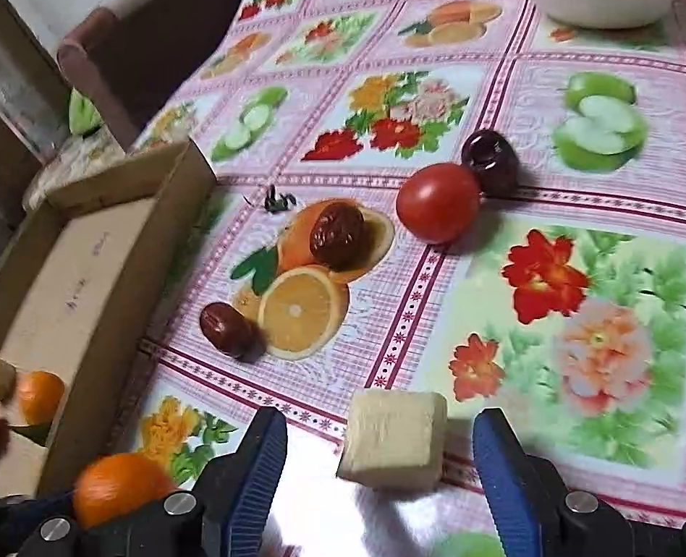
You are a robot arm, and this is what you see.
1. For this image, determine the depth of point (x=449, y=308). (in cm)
About 16.4cm from the camera.
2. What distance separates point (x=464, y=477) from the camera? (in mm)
Estimated at 125mm.
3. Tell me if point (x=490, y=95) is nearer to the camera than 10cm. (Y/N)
N
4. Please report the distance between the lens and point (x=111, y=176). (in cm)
Around 30.9cm.
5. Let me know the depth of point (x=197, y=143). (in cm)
It's about 34.5cm away.
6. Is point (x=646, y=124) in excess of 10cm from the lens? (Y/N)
Y
